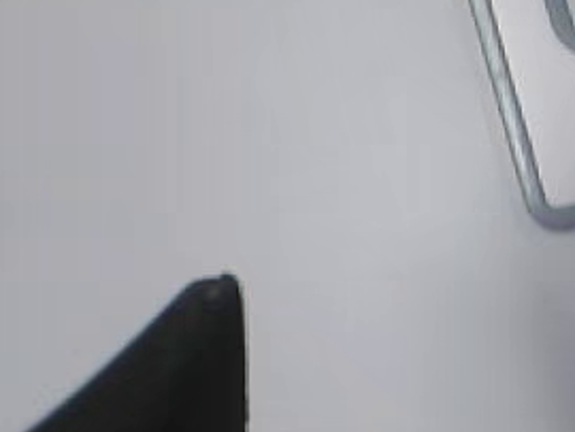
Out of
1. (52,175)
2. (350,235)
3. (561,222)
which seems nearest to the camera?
(561,222)

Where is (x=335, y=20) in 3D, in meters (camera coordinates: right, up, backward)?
(0.018, 0.076, -0.401)

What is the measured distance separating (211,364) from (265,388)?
0.991 feet

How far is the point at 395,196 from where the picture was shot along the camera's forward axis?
395 millimetres

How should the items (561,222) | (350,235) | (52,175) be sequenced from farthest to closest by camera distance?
(52,175) → (350,235) → (561,222)

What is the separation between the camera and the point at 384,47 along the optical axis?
1.299 ft

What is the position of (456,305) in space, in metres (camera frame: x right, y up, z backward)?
(0.062, -0.033, -0.389)

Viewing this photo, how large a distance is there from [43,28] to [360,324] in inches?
6.81

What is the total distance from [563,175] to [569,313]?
0.050 metres

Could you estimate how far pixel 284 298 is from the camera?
1.326ft

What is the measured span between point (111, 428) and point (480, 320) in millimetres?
309

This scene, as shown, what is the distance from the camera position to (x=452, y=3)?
39.0cm

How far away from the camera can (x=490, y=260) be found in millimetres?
386

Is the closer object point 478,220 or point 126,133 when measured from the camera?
point 478,220

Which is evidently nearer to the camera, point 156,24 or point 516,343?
point 516,343

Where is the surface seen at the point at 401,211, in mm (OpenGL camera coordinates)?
(43, 1, -394)

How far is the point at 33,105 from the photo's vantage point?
0.429 m

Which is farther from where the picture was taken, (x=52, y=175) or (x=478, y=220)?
(x=52, y=175)

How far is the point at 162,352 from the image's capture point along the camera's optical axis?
0.102 metres

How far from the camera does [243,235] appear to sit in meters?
0.408

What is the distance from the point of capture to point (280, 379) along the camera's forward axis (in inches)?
15.91

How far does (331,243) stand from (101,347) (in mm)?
97
